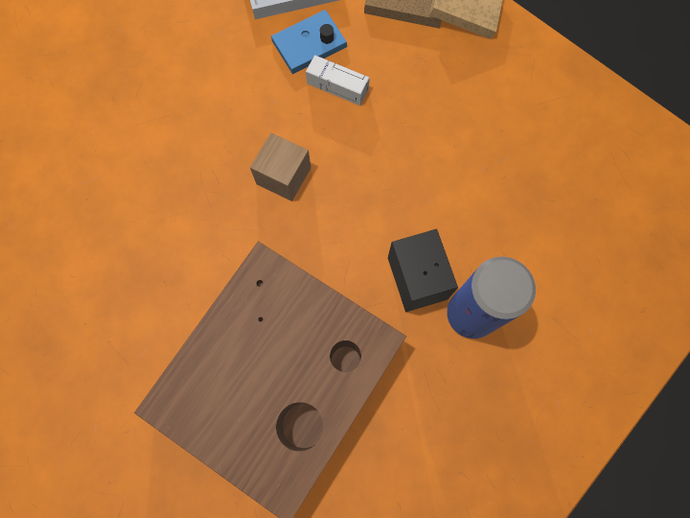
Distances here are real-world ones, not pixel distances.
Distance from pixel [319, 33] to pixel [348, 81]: 83 millimetres
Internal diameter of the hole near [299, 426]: 42 millimetres
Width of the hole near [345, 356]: 29 millimetres
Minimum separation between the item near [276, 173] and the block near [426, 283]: 123 millimetres
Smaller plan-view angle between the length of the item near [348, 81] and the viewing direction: 64 degrees
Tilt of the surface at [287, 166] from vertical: 90 degrees
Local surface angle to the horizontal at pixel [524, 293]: 0 degrees
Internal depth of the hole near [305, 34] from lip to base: 3 millimetres
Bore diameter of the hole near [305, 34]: 10 millimetres
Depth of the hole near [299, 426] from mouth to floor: 57 millimetres
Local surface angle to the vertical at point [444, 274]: 90 degrees
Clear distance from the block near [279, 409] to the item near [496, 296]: 54 millimetres
